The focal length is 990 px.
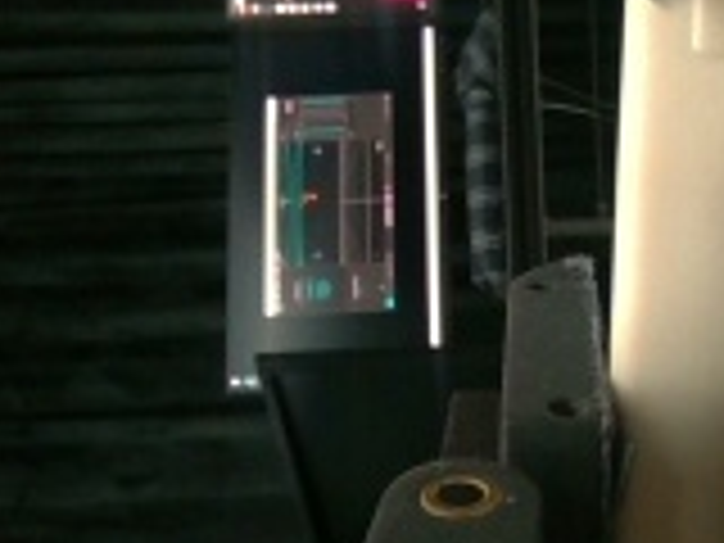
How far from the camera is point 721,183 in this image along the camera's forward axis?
7.4cm

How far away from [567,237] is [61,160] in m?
1.039

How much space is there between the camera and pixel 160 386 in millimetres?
1981

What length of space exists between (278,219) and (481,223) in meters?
0.533

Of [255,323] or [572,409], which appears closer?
[572,409]

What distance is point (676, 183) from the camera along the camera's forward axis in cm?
7.5

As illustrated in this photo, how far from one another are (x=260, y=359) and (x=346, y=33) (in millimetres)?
579

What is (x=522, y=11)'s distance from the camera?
1.164 meters

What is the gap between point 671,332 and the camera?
0.078 m

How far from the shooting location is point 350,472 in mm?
1455

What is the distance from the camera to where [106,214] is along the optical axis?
2016mm

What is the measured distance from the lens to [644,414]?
0.262 ft

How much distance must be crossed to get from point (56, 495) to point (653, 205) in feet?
6.753

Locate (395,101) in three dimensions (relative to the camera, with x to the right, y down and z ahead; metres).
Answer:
(0.062, -0.277, 1.627)

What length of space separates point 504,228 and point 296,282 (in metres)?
0.554

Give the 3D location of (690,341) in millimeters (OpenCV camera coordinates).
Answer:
(27, 6, 77)

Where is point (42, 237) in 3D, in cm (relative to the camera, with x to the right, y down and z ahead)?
(-59.1, -6.4, 203.6)

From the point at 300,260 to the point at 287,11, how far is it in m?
0.411

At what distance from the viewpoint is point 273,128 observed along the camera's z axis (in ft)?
5.478
